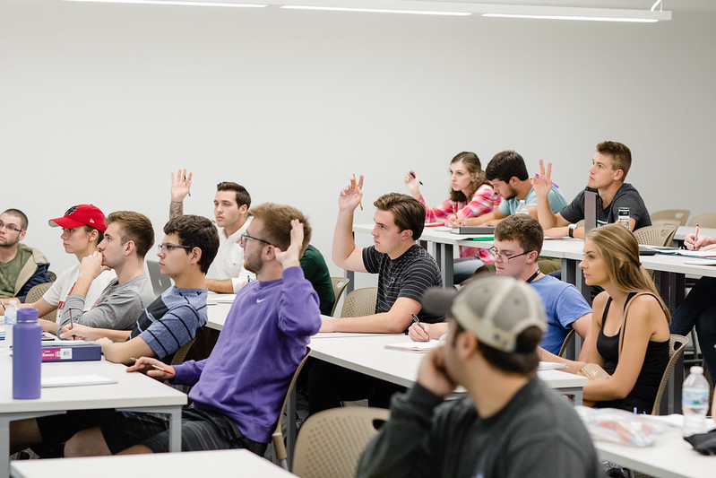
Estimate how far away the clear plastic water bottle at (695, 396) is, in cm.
411.4
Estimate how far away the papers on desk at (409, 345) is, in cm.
589.5
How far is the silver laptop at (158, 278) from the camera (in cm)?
966.5
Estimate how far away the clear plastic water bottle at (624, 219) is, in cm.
906.3
